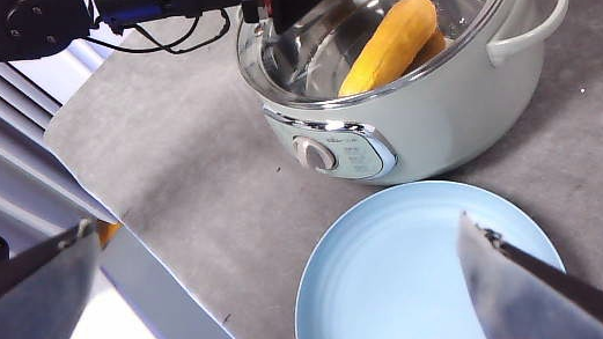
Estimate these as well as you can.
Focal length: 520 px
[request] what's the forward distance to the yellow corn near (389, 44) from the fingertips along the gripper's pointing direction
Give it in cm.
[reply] 34.2 centimeters
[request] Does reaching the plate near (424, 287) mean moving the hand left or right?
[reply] Right
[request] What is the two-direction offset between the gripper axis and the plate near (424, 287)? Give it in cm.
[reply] 11.0 centimeters to the right, 18.5 centimeters down
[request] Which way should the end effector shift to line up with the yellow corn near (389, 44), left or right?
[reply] Right
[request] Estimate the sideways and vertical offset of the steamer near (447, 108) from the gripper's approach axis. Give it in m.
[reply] 0.120 meters to the right, 0.046 meters down
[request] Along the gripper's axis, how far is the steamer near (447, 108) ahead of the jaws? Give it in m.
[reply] 0.244 meters
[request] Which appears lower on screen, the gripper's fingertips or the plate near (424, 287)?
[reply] The plate near (424, 287)
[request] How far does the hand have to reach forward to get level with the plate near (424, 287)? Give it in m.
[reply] 0.219 meters
